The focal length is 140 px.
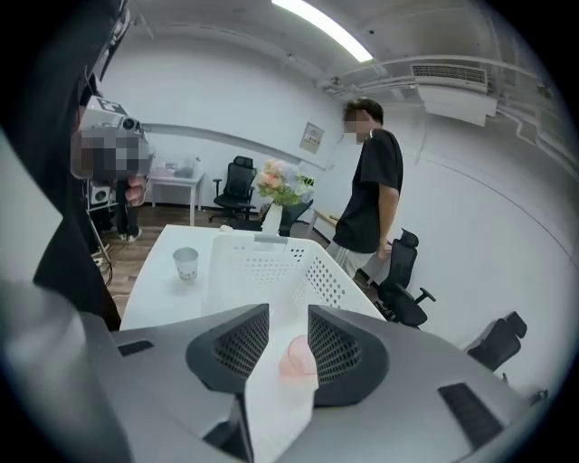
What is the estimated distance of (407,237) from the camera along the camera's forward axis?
4.147ft

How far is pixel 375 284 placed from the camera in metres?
1.997

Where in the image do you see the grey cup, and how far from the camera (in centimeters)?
(185, 263), 31.4 centimeters

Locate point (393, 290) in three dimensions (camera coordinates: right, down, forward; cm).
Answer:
(121.1, 60.4, 127.0)

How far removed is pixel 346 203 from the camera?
2565 mm

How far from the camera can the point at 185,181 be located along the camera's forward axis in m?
1.292

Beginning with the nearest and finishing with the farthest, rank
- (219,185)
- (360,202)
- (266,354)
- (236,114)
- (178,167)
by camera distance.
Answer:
(266,354) → (360,202) → (178,167) → (236,114) → (219,185)

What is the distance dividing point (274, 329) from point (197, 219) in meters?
2.339

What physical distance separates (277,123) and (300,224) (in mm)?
2240

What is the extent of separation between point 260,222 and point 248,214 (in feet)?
0.619

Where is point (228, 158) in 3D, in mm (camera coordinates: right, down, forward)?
(-1050, -1407, 2133)

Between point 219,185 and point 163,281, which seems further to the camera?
point 219,185

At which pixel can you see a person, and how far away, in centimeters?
(371,185), 55.6 centimeters

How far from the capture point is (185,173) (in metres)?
1.336

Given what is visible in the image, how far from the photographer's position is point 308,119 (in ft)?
7.145

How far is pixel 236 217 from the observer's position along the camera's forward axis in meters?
2.435

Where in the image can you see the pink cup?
(296,357)

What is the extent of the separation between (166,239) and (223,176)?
7.307 ft

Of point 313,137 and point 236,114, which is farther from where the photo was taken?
point 313,137

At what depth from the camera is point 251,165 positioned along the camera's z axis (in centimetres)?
212.9
